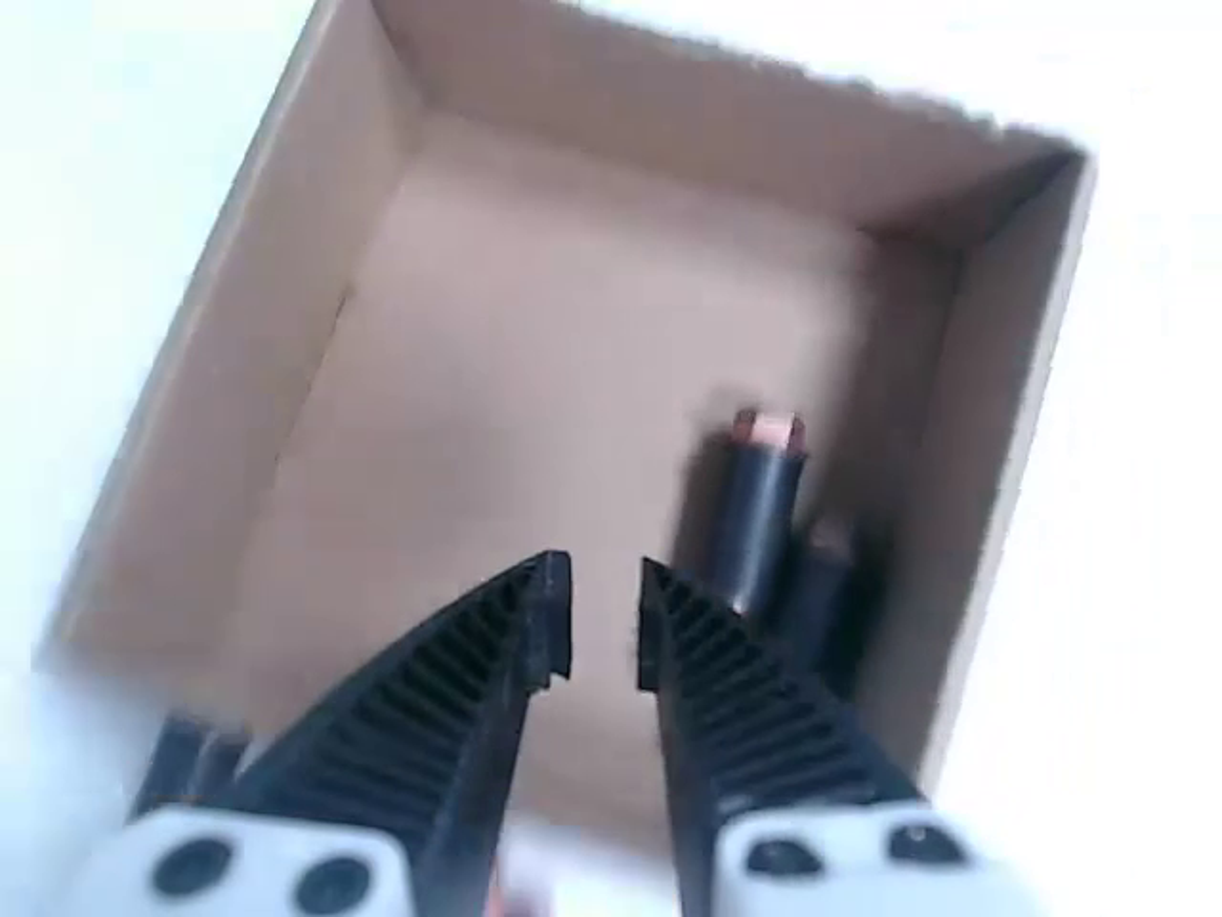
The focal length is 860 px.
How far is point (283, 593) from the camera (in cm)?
20.7
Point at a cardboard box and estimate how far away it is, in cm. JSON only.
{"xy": [527, 234], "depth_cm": 22.0}
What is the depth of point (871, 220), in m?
0.212
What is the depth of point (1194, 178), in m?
0.215
